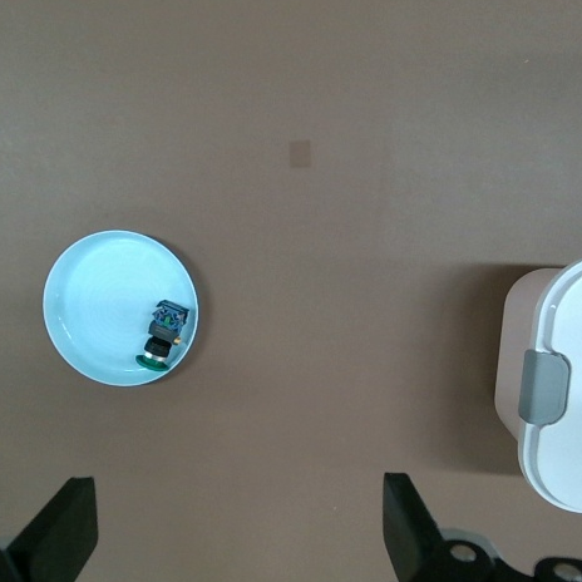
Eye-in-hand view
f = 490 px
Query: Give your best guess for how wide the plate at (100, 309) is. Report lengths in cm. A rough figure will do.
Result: 19 centimeters.
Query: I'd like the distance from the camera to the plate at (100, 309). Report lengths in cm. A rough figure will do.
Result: 59 centimeters.
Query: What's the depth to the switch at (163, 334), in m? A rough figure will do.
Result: 0.56 meters.
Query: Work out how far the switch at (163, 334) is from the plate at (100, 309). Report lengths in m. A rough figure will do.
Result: 0.09 meters.
